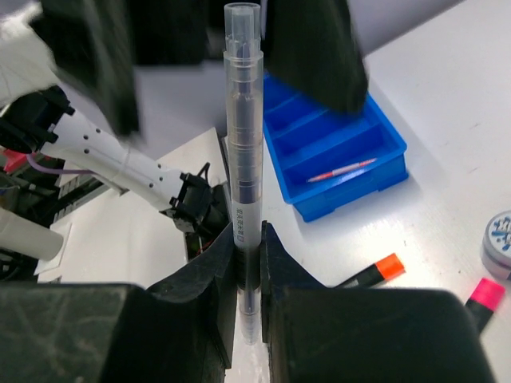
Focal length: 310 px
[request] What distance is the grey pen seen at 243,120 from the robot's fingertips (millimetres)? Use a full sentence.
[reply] The grey pen seen at 243,120 lies roughly 76 mm from the fingertips.
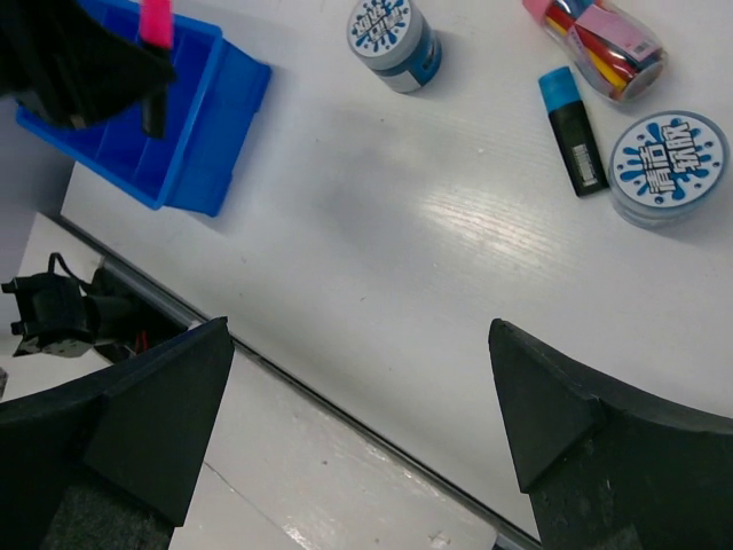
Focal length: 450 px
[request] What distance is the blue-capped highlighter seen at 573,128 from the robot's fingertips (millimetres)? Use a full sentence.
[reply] The blue-capped highlighter seen at 573,128 lies roughly 292 mm from the fingertips.
